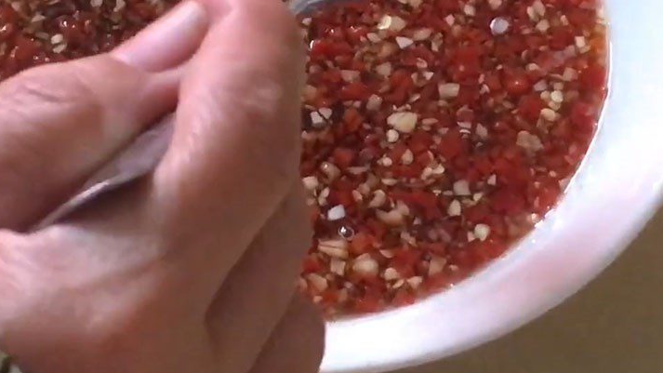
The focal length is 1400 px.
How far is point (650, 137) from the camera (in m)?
0.44
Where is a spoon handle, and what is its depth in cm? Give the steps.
Pixel: (128, 161)
Opposite edges: (33, 228), (303, 8)
Size in pixels = √((303 − 33)² + (228 − 8)²) = 348 px
Real size ≈ 8.1 cm
Distance from the camera = focal length × real size ÷ size in pixels = 1400 × 8.1 ÷ 348 = 32.6 cm
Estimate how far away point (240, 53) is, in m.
0.35
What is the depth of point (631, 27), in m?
0.48
